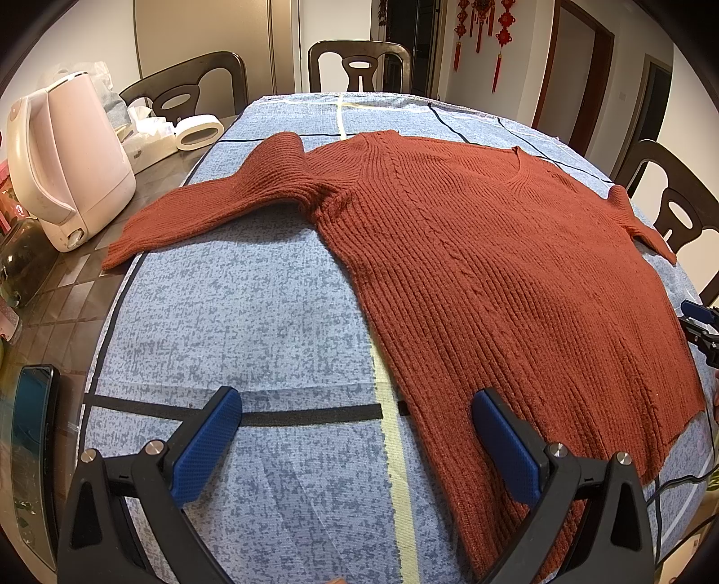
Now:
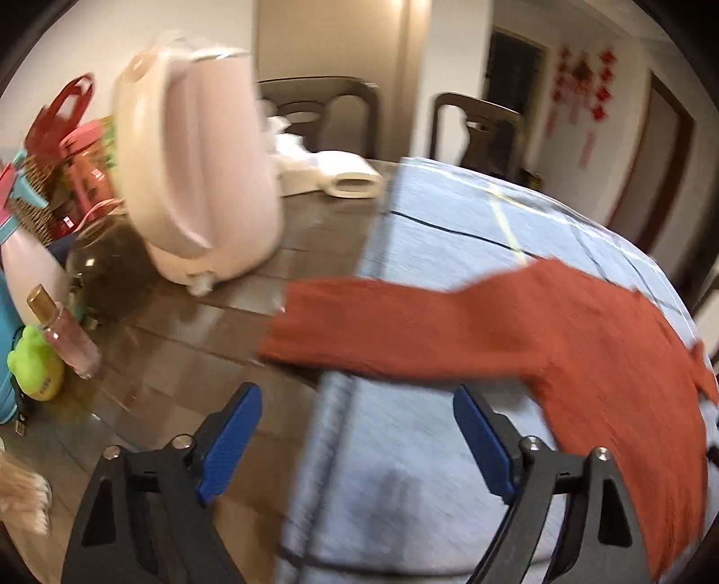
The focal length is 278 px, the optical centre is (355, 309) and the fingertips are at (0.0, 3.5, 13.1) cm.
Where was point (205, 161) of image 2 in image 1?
[63, 154]
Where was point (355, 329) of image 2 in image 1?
[154, 222]
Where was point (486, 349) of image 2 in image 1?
[246, 196]
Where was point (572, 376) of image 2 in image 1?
[364, 199]
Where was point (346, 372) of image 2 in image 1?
[143, 252]
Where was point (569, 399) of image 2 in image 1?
[357, 218]
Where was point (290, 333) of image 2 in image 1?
[119, 245]
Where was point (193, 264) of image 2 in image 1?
[67, 227]
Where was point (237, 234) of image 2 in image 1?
[93, 196]
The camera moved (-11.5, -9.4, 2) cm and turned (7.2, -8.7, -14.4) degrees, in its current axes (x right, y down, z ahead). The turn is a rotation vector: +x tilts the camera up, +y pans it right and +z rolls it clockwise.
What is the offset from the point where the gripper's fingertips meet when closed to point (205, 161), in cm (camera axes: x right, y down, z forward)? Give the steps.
Match in image 1: (63, 154)
Lens distortion: too large to triangulate
Estimated depth ≈ 15.7 cm
Right of the camera ≈ -10.8 cm
Down from the camera ≈ -10.6 cm
From the fingertips = (right, down, depth) − fingertips = (-10.8, -10.6, 15.7) − (0.0, 3.5, 13.1) = (-10.8, -14.1, 2.6) cm
Would closing now pinch that exact spot? no
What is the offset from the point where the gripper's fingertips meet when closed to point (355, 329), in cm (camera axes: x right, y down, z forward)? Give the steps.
Match in image 1: (154, 222)
Lens distortion: too large to triangulate
Estimated depth ≈ 18.6 cm
Right of the camera = (x − centre x) × depth ÷ focal length = (355 − 355) × 18.6 ÷ 278 = 0.0 cm
Down from the camera = (y − centre y) × depth ÷ focal length = (329 − 309) × 18.6 ÷ 278 = 1.3 cm
From the fingertips = (right, down, depth) − fingertips = (0.0, 1.3, 18.6) − (0.0, 3.5, 13.1) = (0.0, -2.2, 5.5) cm
Would closing now pinch that exact spot? no
